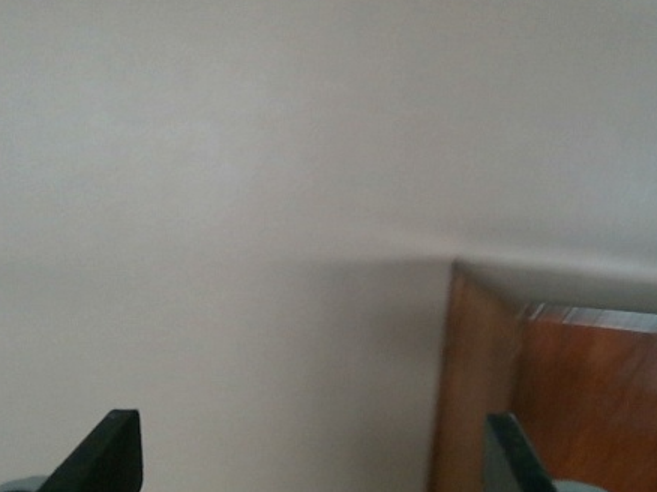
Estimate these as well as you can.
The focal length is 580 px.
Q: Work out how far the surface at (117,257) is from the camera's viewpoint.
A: 54.0 centimeters
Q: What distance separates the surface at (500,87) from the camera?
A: 51.1 centimeters
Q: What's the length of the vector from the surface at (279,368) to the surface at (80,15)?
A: 36.7 centimeters
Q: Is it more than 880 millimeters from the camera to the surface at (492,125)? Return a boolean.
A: false
